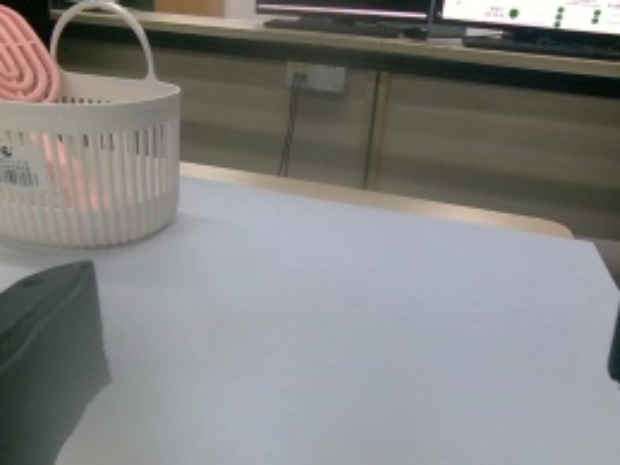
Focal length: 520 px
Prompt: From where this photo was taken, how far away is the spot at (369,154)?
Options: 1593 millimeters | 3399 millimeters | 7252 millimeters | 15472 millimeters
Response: 1593 millimeters

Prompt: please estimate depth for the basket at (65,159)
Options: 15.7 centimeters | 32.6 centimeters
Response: 32.6 centimeters

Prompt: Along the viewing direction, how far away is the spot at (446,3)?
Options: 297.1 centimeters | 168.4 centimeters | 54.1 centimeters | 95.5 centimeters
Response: 168.4 centimeters

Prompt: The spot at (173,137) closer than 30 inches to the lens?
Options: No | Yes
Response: Yes

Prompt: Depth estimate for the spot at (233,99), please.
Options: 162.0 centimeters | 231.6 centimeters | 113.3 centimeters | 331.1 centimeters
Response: 162.0 centimeters

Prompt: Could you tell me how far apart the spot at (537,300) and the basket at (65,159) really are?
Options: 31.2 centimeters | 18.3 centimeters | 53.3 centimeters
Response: 31.2 centimeters

